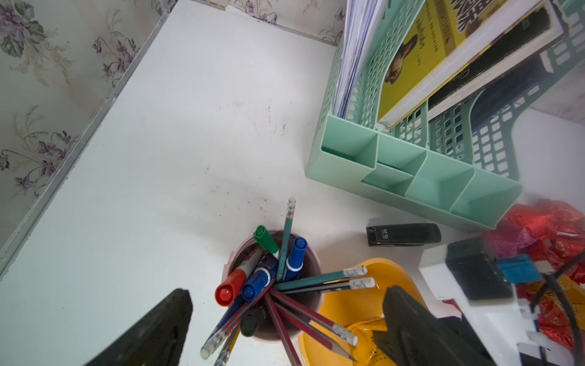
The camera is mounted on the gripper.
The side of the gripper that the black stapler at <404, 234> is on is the right.
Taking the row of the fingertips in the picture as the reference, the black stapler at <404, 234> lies above it.
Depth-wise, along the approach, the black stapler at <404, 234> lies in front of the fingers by 0.190 m.
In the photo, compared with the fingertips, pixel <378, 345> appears lower.
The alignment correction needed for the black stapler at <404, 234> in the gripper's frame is 0.181 m to the right and 0.128 m down.
